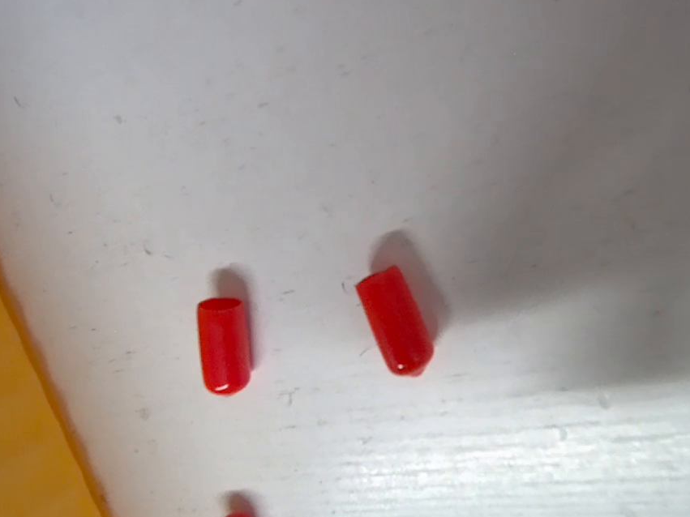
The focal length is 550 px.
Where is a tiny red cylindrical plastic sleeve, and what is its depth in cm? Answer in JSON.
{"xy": [388, 301], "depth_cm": 12.5}
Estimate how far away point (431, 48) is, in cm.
11.3
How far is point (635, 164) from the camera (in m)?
0.108
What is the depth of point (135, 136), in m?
0.140
